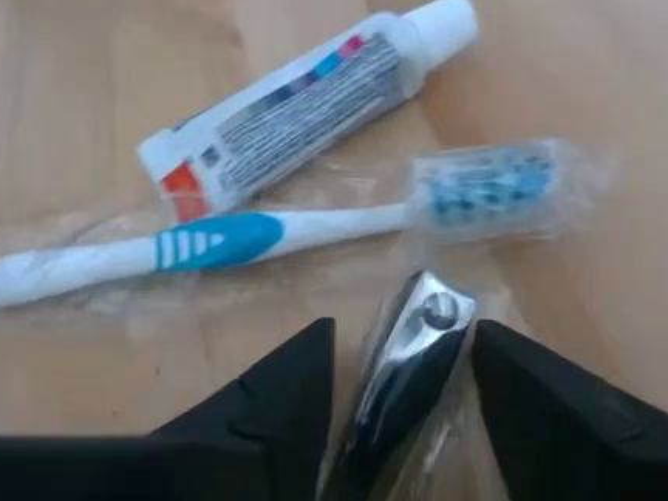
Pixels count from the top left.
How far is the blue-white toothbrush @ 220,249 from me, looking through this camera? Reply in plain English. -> 4.9 inches, roughly.
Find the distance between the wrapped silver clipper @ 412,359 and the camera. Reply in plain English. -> Looks like 3.7 inches.
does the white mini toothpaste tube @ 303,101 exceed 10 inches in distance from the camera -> No
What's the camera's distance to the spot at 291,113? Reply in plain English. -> It's about 5.5 inches away.
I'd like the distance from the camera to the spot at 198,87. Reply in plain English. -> It's 6.7 inches away.
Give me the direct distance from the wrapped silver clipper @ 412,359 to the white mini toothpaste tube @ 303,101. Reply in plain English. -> 3.1 inches
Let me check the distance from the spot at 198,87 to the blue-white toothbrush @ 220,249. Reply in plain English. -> Approximately 2.8 inches.
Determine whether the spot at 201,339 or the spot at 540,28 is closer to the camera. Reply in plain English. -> It looks like the spot at 201,339 is nearer.
